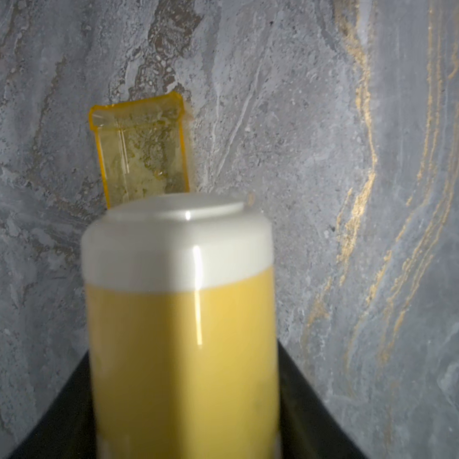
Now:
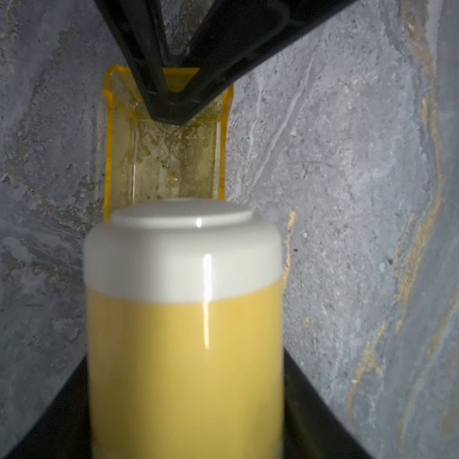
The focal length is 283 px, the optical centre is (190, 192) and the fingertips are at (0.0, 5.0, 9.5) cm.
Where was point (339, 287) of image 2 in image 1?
[292, 252]
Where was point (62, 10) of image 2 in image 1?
[56, 45]
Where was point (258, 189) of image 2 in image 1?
[221, 177]
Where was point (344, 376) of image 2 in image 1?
[299, 321]
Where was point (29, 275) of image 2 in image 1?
[53, 255]
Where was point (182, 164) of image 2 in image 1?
[160, 162]
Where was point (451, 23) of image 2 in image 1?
[380, 20]
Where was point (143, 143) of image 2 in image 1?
[128, 148]
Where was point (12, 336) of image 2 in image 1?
[46, 301]
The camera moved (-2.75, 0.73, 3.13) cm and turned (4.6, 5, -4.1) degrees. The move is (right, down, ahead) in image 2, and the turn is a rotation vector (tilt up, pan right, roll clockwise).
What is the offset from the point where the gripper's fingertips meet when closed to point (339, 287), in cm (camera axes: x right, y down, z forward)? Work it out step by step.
Same point in image 1: (292, 252)
Lens distortion: small
With the camera's turn undone = (292, 252) rotated by (-4.6, -5, 4.1) degrees = (261, 281)
Shift in x = 261 - 339 = -78 px
Pixels from centre = 261 - 190 = 71 px
Depth = (focal length · move right - pixels from centre · move ahead) / shift = (283 · (-2.75) - 71 · 3.13) / (-78) = (-778.25 - 222.23) / (-78) = -1000.48 / (-78) = 12.8 cm
Right of the camera ≈ 6.8 cm
Down from the camera ≈ 4.0 cm
Offset = (right, down, depth) - fingertips = (6.8, 4.0, 12.8) - (0.0, 5.0, 9.5) = (6.8, -1.0, 3.3) cm
Is that point where the fingertips would close? no
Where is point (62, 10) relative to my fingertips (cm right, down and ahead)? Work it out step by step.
Same point in image 1: (56, 45)
Lens distortion: small
With the camera's turn undone = (56, 45) rotated by (-4.6, -5, 4.1) degrees = (41, 57)
Shift in y = 57 - 10 = 47 px
Pixels from centre = 57 - 192 = -135 px
Depth = (focal length · move down - pixels from centre · move ahead) / shift = (283 · 0.73 - (-135) · 3.13) / 47 = (206.59 - (-422.55)) / 47 = 629.14 / 47 = 13.4 cm
Right of the camera ≈ -6.1 cm
Down from the camera ≈ -8.0 cm
Offset = (right, down, depth) - fingertips = (-6.1, -8.0, 13.4) - (0.0, 5.0, 9.5) = (-6.1, -13.0, 3.9) cm
Is that point where the fingertips would close? no
